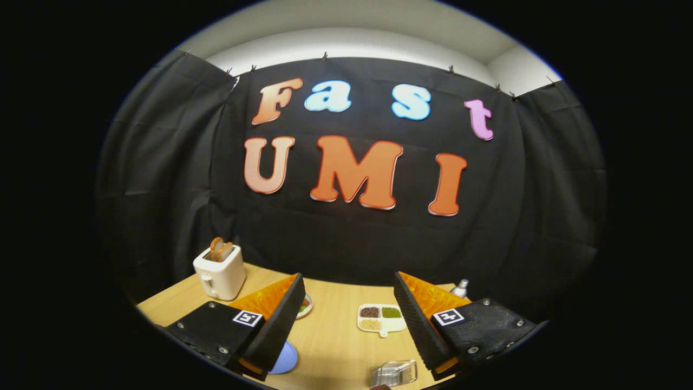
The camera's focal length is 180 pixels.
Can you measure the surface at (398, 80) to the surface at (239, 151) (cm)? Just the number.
85.0
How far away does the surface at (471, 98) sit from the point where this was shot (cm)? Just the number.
57.5
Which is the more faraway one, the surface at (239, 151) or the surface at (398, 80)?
surface at (239, 151)
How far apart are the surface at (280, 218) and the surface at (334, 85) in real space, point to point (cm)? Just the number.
72.7
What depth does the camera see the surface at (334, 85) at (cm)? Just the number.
62.8
